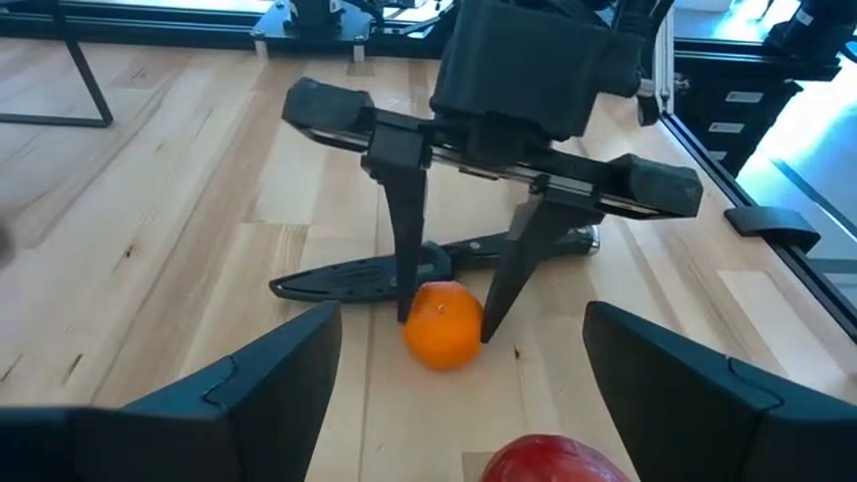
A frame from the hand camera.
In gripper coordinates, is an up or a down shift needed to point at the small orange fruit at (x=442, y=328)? down
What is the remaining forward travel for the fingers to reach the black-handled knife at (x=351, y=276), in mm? 122
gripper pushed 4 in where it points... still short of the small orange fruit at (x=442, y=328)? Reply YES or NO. NO
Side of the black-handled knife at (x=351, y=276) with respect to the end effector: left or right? left
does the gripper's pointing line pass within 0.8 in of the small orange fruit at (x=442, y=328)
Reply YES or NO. NO
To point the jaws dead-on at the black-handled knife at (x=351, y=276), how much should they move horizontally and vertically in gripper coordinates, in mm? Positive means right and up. (-54, -42)
